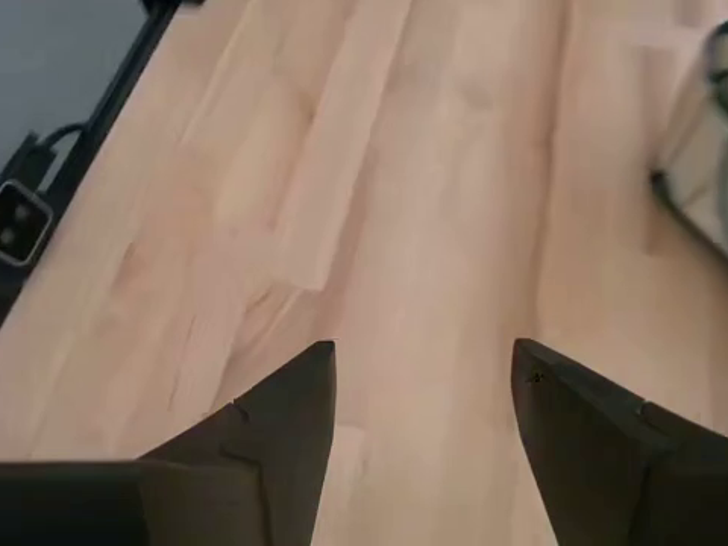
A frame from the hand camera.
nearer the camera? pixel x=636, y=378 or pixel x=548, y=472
Pretty sure it's pixel x=548, y=472.
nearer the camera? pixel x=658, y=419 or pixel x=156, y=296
Pretty sure it's pixel x=658, y=419.
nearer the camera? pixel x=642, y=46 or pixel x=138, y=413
Pretty sure it's pixel x=138, y=413.
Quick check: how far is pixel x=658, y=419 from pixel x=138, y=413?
About 29.5 centimetres, straight-line.
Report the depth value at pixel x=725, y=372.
Somewhere near 29.9 centimetres.
